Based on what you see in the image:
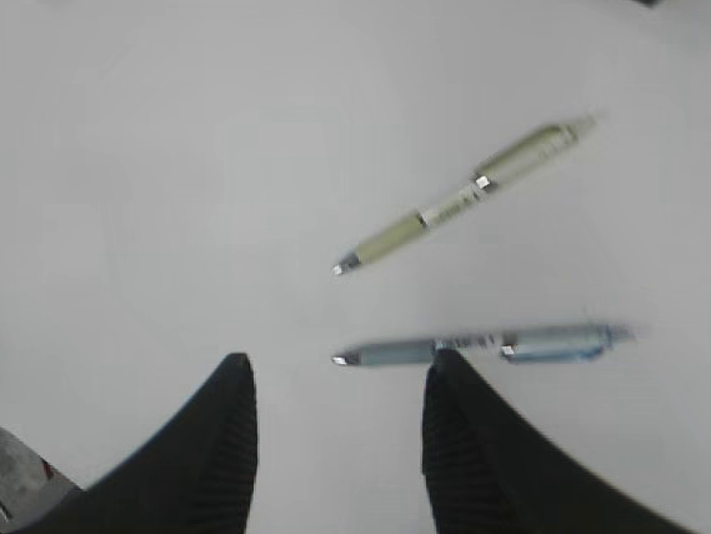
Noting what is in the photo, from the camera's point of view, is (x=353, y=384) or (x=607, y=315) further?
(x=353, y=384)

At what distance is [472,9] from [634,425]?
224 millimetres

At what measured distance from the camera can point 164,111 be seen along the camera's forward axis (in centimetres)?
35.7

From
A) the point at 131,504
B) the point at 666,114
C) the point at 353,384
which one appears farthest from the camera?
the point at 353,384

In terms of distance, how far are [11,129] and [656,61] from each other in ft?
1.217

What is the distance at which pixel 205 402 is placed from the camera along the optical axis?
9.6 centimetres

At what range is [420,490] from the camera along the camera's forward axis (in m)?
0.337

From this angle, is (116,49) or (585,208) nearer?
(585,208)

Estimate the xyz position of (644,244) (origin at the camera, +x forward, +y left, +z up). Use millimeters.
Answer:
(303, -140, 11)

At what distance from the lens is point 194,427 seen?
8.9cm

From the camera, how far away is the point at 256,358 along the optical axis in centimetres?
35.2

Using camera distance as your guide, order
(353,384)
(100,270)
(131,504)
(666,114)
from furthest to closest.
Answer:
(100,270) > (353,384) > (666,114) > (131,504)

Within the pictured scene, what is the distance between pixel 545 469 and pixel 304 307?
0.269m

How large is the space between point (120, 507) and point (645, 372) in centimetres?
29.2

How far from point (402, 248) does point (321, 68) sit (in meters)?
0.109

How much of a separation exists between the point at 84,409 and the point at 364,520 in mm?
183

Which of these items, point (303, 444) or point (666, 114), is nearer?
point (666, 114)

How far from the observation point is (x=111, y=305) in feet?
1.221

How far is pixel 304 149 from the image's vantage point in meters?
0.338

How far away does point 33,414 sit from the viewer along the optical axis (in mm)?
390

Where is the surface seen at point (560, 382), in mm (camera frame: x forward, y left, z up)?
(316, -103, -58)

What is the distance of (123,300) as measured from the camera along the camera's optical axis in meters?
0.370

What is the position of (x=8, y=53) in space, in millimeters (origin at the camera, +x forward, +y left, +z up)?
(378, 218, 134)
